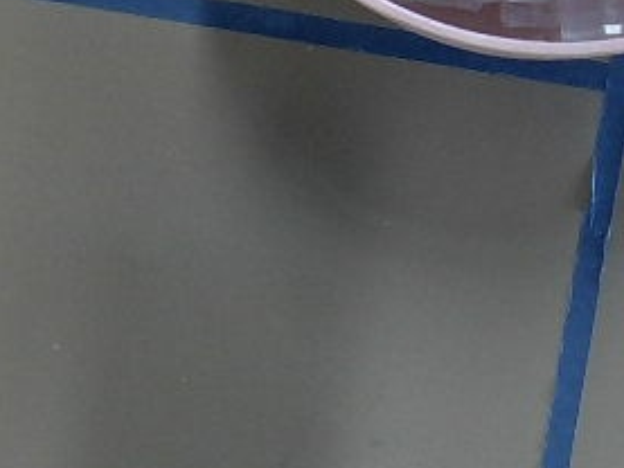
**Tell me the distance from the camera to pixel (140, 415). Answer in a sentence.**
The depth is 14.6 inches.

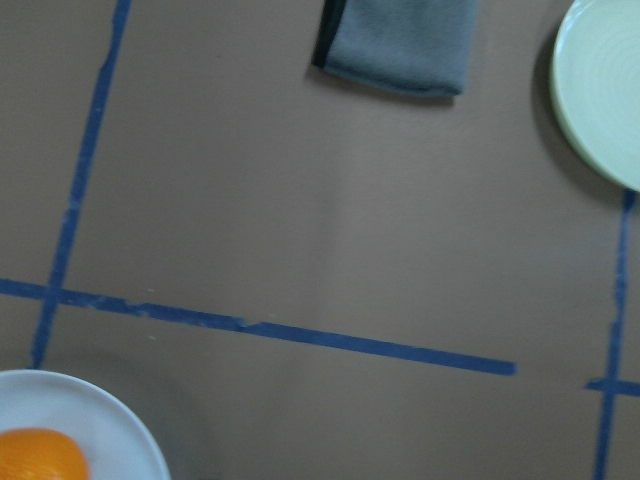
**Tell me the distance from the camera to pixel (376, 445). Answer in a sentence.**
The depth is 12.5 inches.

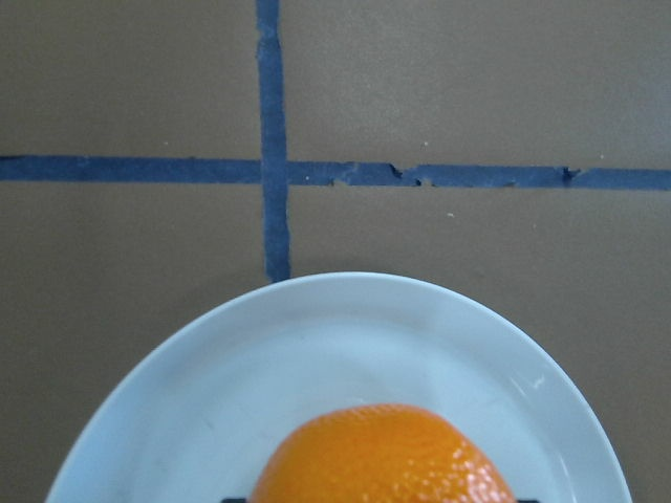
**Tell me the distance from the camera to pixel (519, 81). Answer in a sentence.**
The depth is 8.5 inches.

